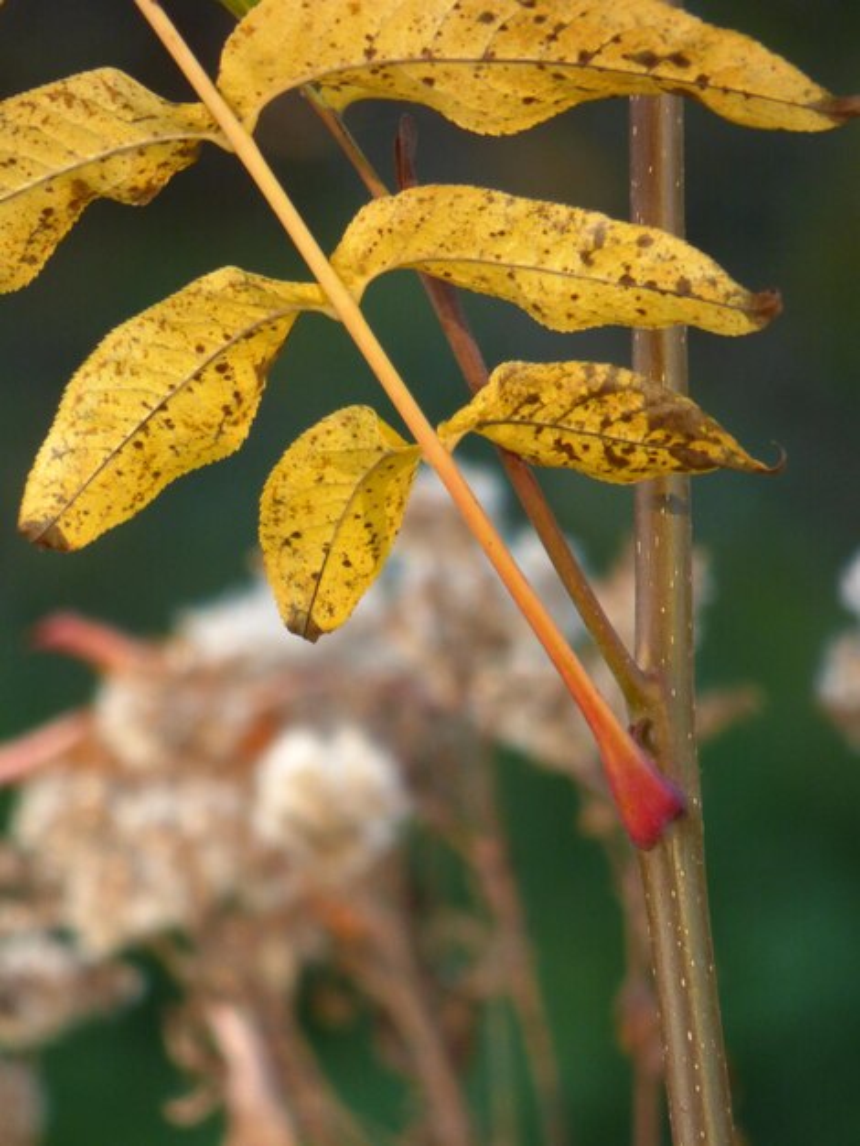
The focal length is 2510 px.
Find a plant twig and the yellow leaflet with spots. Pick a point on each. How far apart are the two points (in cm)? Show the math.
Plant twig: at (474, 383), depth ~ 37.4 cm
Yellow leaflet with spots: at (548, 262), depth ~ 34.4 cm
Offset in the image plane ~ 1.7 cm
Depth offset = 37.4 - 34.4 = 3.0 cm
Distance = sqrt(offset in the image plane**2 + depth offset**2) = sqrt(1.7**2 + 3.0**2) = 3.4 cm
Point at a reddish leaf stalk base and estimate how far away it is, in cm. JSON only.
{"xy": [639, 789], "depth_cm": 35.8}
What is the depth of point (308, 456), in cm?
36.9
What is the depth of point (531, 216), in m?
0.346
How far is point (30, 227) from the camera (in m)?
0.360
